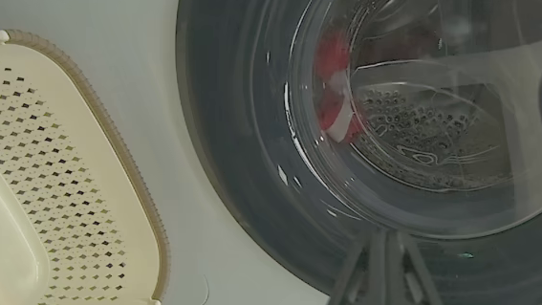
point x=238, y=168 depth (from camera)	431 mm
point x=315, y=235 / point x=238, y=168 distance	95 mm
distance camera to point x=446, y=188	433 mm
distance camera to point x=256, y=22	390 mm
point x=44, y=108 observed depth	447 mm
